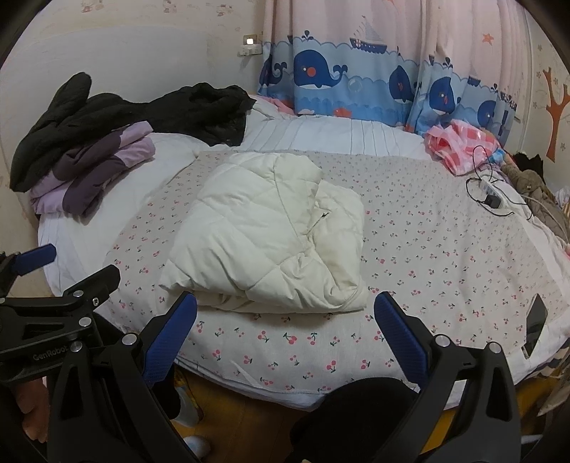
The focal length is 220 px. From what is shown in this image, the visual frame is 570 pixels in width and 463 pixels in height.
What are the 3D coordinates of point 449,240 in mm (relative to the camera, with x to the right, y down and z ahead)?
(371, 17, 390)

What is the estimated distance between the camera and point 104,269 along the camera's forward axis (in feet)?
0.364

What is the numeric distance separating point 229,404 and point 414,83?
67.81 inches

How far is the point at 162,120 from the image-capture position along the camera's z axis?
0.708 metres

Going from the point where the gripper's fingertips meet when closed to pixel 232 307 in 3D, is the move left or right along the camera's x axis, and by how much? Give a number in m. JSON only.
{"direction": "left", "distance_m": 0.071}

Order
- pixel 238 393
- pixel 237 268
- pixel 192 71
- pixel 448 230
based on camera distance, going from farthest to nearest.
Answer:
pixel 192 71 > pixel 238 393 > pixel 448 230 > pixel 237 268

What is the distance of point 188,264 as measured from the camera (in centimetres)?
23.9

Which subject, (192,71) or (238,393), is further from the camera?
(192,71)

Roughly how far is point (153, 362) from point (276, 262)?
0.190 m

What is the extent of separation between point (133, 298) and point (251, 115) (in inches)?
36.11

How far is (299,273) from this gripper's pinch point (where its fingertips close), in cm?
11.4

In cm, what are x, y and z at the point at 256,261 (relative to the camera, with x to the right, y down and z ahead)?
(-3.0, 3.1, 23.9)

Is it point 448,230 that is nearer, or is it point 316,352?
point 316,352

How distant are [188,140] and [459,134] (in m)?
1.248

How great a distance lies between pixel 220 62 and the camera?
108.9 centimetres

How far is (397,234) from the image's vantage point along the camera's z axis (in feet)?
1.421

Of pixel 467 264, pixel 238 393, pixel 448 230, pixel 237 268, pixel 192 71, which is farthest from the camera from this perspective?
pixel 192 71

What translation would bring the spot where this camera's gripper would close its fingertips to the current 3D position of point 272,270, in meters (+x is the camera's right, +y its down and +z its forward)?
(-0.013, 0.005, 0.108)

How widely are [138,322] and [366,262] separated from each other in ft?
1.426

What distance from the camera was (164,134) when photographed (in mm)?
689

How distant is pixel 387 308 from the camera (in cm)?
9.6

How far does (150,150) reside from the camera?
0.505m

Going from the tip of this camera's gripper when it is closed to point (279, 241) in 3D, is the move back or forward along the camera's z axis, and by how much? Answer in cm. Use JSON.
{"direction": "forward", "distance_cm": 13.5}

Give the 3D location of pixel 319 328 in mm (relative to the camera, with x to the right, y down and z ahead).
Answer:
(48, 130, 277)

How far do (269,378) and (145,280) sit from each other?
0.258 meters

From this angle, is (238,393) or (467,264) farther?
(238,393)

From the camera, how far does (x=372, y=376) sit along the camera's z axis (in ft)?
0.768
